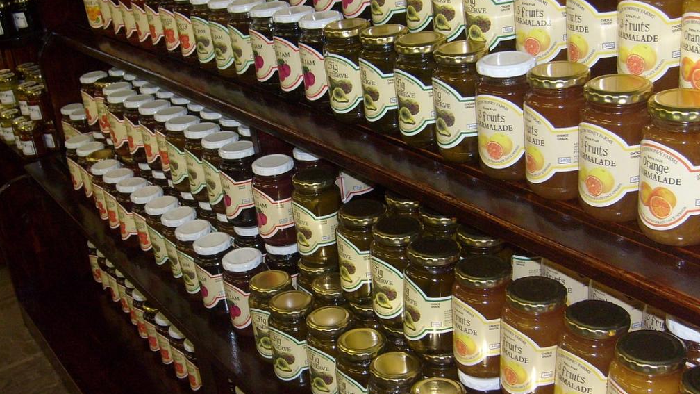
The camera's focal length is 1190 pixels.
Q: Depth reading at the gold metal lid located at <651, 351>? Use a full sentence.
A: The range from the camera to the gold metal lid located at <651, 351> is 114.4 cm.
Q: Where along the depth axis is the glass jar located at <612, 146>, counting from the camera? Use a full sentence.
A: Measured from the camera, the glass jar located at <612, 146> is 112.4 cm away.
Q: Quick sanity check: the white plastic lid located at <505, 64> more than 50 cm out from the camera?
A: yes
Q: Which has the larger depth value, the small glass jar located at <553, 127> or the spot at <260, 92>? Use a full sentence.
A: Between the small glass jar located at <553, 127> and the spot at <260, 92>, the object deeper in the scene is the spot at <260, 92>.
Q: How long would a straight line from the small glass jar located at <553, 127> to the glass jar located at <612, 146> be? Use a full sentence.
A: The glass jar located at <612, 146> lies at a distance from the small glass jar located at <553, 127> of about 7.4 cm.
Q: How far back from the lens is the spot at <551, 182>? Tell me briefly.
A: The depth of the spot at <551, 182> is 121.0 cm.
